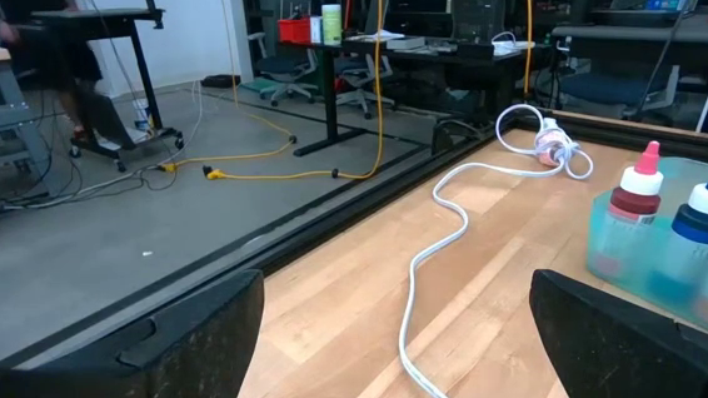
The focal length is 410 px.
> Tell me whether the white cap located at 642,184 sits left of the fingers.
No.
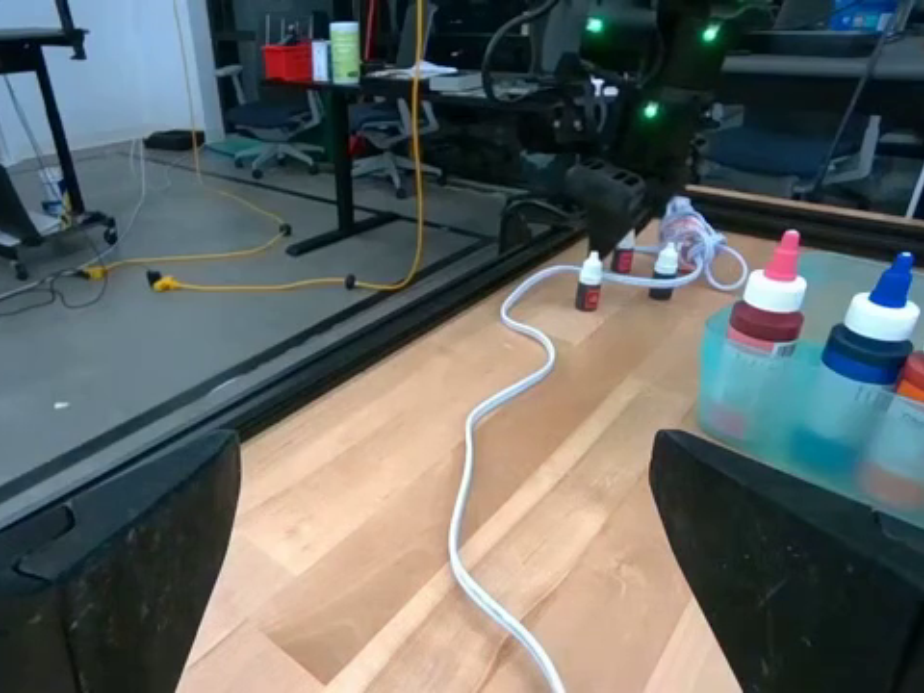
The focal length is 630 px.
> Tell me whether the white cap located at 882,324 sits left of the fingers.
No.
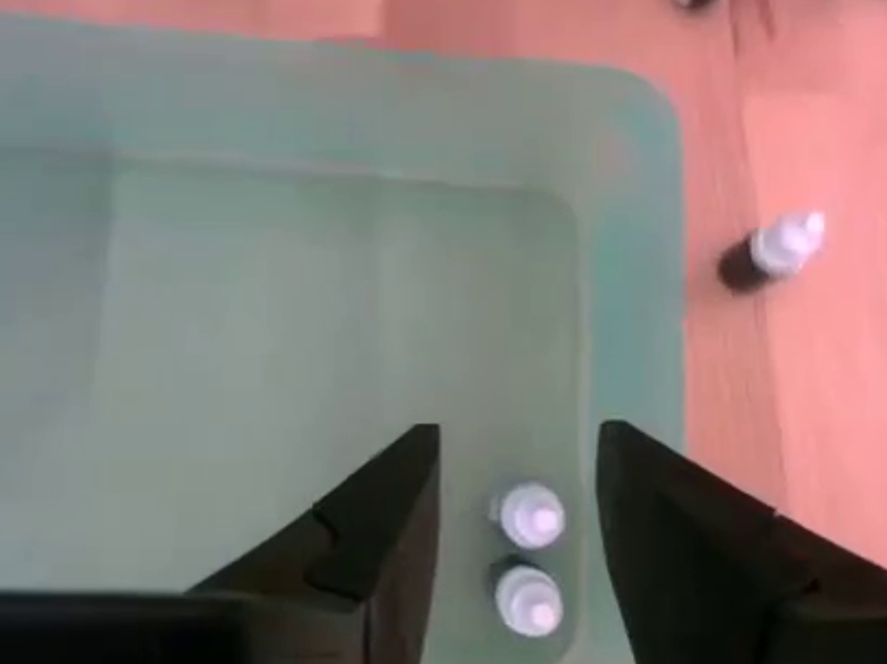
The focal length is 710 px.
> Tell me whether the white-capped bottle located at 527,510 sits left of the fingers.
No.
